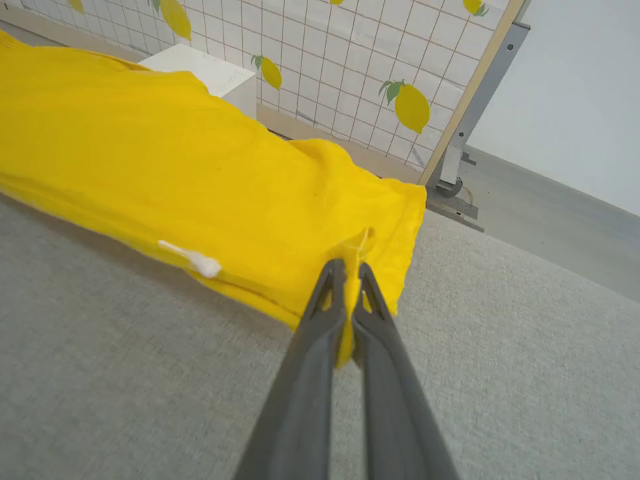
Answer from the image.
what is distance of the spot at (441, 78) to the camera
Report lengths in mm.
624 mm
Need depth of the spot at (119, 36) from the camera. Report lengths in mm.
892 mm
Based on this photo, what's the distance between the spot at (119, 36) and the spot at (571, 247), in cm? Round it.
133 cm
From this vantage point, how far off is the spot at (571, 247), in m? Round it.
0.82 m
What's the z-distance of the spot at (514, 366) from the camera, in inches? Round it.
8 in
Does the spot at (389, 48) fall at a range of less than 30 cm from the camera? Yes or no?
No
